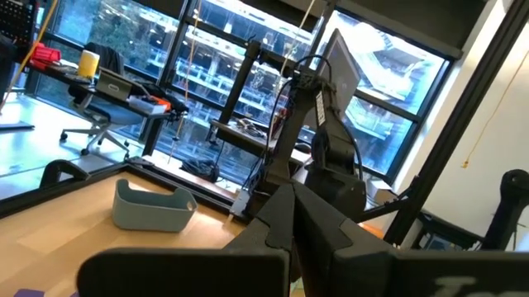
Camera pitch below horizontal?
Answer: 11 deg.
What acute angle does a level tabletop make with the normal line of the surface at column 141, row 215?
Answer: 0 deg.
